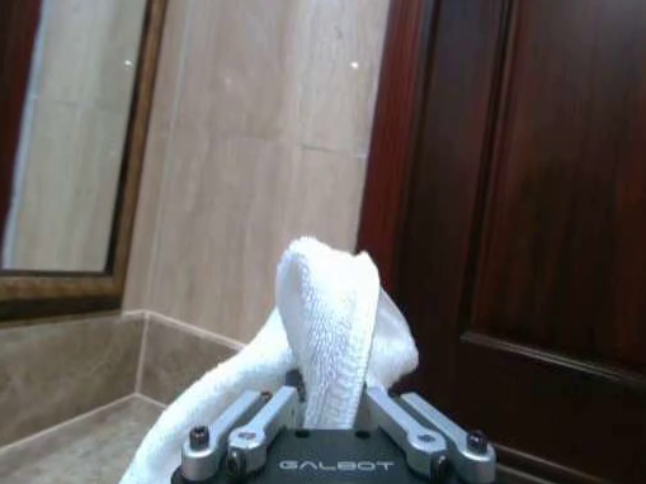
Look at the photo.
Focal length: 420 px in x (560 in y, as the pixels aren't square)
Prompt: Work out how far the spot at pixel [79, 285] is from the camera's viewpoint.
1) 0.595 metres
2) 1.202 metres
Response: 1

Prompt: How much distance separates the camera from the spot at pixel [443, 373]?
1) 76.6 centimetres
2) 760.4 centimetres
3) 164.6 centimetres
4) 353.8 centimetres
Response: 1

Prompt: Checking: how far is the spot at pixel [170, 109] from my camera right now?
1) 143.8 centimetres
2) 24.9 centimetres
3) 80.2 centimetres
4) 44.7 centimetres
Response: 3

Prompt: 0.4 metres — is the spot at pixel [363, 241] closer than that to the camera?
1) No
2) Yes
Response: 1

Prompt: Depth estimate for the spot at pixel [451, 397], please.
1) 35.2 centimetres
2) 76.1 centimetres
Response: 2

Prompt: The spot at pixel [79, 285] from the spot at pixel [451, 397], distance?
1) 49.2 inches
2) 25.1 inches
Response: 2

